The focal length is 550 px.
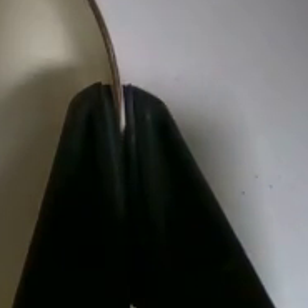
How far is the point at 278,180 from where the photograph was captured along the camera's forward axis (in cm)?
14.1

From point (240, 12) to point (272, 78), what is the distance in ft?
0.066

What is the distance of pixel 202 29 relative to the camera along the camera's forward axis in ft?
0.481

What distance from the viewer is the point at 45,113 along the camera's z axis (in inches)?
5.72

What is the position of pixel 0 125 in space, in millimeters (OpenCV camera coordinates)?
(-43, -8, 148)

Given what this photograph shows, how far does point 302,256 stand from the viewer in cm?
13.9

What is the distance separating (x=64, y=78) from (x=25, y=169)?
0.089 feet

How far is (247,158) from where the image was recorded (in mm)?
142

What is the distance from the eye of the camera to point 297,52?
0.478 feet

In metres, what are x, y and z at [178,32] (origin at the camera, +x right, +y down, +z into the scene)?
(0.006, -0.033, 0.147)

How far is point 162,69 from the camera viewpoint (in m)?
0.146

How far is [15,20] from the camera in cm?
14.3

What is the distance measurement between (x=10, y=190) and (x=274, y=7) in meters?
0.086

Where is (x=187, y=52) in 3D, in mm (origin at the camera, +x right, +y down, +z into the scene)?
(8, -27, 146)

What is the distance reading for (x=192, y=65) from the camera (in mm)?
145
